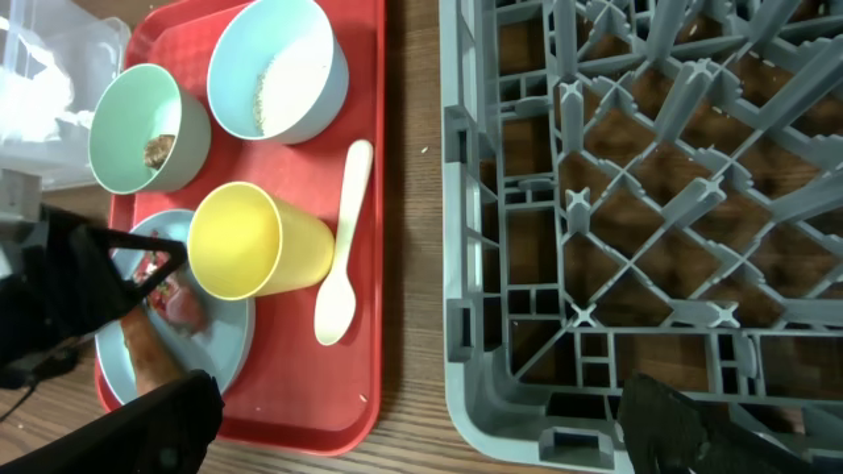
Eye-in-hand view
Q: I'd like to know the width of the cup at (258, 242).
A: About 92 mm.
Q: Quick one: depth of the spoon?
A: About 322 mm.
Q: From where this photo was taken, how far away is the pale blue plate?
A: About 365 mm.
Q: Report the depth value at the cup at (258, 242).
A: About 320 mm.
